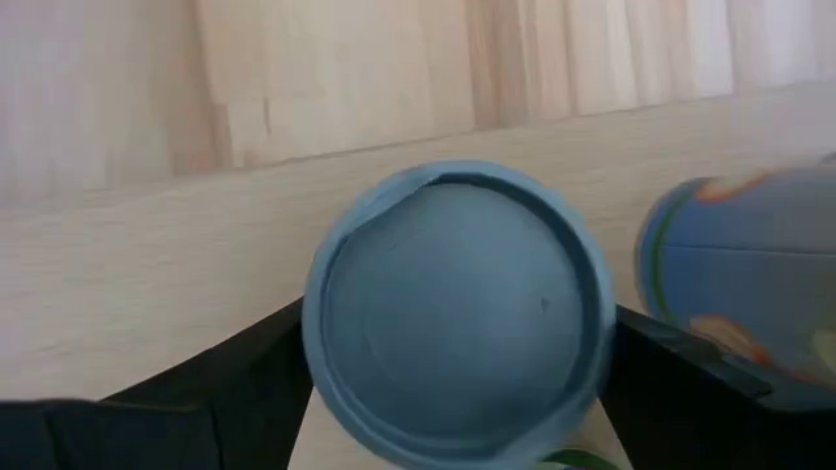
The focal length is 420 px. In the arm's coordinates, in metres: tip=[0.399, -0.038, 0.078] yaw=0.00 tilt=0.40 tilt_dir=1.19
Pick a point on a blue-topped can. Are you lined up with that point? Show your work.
Blue-topped can: at (456, 346)
Where the gripper would land: (454, 310)
Offset right in the picture ~ -0.006 m
Offset up in the picture ~ -0.004 m
Picture right, in the arm's axes = (cos(yaw), sin(yaw)) = (cos(0.00), sin(0.00)) = (1.000, 0.000)
Picture up, in the arm's axes = (-sin(yaw), cos(yaw)) = (0.000, 1.000)
Move = offset right * picture right + offset up * picture up = -0.006 * (1.000, 0.000) + (-0.004) * (0.000, 1.000) = (-0.006, -0.004) m
New position = tip + move = (0.399, -0.038) + (-0.006, -0.004) = (0.393, -0.042) m
Length of the move = sqrt((-0.006)**2 + (-0.004)**2) = 0.007 m
Lined up (within 0.02 m)? 0.007 < 0.02, so yes
